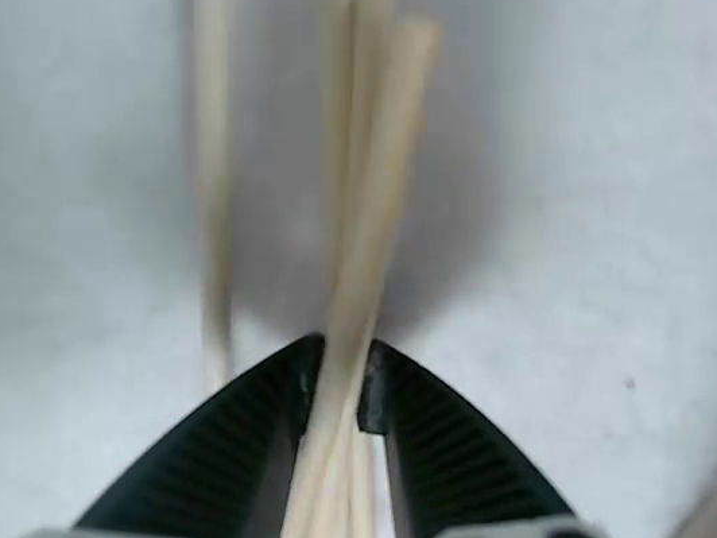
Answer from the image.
Q1. From where the camera is, is the spot at (140, 43) the more distant one compared to the spot at (23, 422)?
A1. no

Q2. Which has more distance from the camera: the spot at (576, 375) or the spot at (320, 147)?
A2. spot at (576, 375)

Q3. Tell me the distance between the spot at (399, 240) and the spot at (576, 375). In inches, please. No need to be exact. Digits only.
A3. 2

Q4. What's the distance from my viewpoint to the spot at (399, 240), in inches? No need to be exact. Digits only.
A4. 5

Q5. In three-dimensional space, how far apart are the spot at (140, 43) and the spot at (23, 422), in inches? No need to be exact. Digits only.
A5. 4

Q6. Depth of the spot at (497, 239) from the viewer, in inches? No need to be exact. Digits only.
A6. 5

